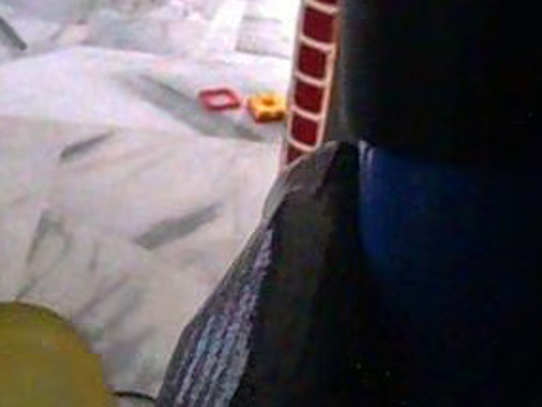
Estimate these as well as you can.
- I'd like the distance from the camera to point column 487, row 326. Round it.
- ~7 cm
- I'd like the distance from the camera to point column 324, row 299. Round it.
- ~6 cm
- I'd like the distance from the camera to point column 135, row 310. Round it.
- ~112 cm
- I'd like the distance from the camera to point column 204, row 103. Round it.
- ~156 cm
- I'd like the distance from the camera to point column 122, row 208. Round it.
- ~129 cm
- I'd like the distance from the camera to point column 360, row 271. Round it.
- ~7 cm
